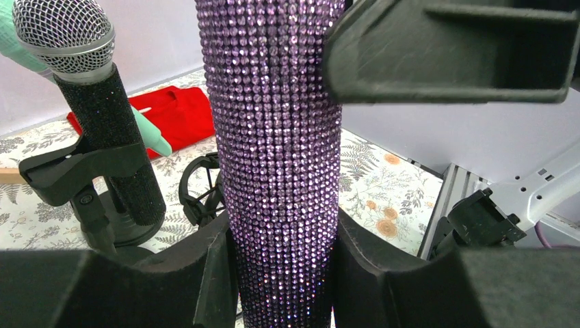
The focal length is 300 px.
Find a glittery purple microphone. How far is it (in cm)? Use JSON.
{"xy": [276, 114], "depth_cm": 7.5}
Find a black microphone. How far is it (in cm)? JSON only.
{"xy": [65, 30], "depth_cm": 16.7}
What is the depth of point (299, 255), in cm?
9.2
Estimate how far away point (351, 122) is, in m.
0.823
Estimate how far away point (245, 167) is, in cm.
8.3
